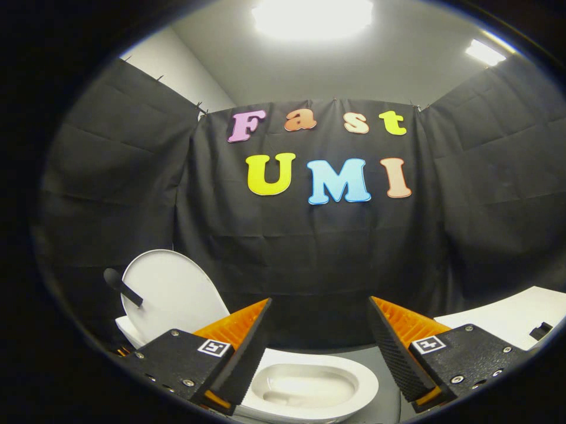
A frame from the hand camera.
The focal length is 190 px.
The distance from the camera to the spot at (358, 317) is 92 centimeters.
Comparing the spot at (272, 250) with the spot at (242, 138), the nearer to the camera is the spot at (272, 250).
The estimated depth of the spot at (365, 293) from the camera is 94 centimeters.
